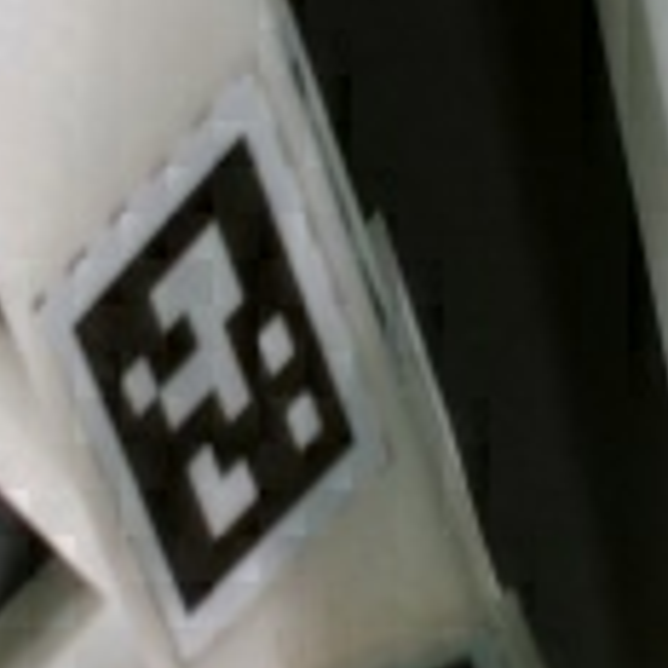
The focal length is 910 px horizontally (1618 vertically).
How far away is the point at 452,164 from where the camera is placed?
0.184m

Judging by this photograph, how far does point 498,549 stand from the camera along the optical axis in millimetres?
195

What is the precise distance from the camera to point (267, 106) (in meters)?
0.086

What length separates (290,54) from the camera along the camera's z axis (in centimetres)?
8.9

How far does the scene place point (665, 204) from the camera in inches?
6.51

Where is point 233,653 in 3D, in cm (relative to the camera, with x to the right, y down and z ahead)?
(-1.0, 1.9, 9.3)

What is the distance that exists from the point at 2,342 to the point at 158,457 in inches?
0.95

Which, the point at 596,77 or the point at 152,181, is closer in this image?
the point at 152,181

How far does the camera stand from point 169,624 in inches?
3.63

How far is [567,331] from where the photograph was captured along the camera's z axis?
0.620ft

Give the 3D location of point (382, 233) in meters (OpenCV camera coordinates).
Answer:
(0.010, -0.011, 0.185)

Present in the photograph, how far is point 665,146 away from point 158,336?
10.2 centimetres

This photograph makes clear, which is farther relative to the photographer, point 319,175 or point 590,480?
point 590,480

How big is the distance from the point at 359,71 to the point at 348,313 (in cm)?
9.7

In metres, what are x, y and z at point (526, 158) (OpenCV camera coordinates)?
(0.038, -0.020, 0.184)

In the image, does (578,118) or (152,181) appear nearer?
(152,181)

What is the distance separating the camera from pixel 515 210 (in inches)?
7.29

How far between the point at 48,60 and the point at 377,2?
0.337 feet

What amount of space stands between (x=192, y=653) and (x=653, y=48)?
100 millimetres

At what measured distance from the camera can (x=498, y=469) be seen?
0.192 m
